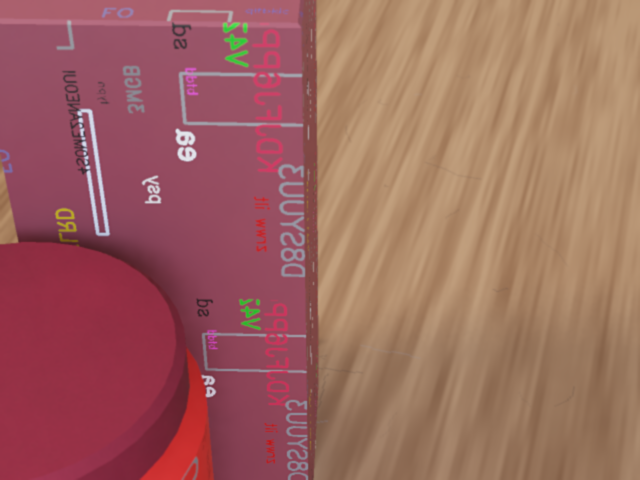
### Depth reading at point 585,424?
around 0.419 m

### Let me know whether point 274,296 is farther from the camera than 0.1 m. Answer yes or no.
yes

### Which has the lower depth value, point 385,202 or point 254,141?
point 254,141

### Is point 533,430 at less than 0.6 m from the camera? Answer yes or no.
yes

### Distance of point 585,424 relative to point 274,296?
around 0.162 m

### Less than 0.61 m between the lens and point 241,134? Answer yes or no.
yes

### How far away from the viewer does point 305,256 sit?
around 0.300 m

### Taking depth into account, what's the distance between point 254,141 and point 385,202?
around 0.246 m

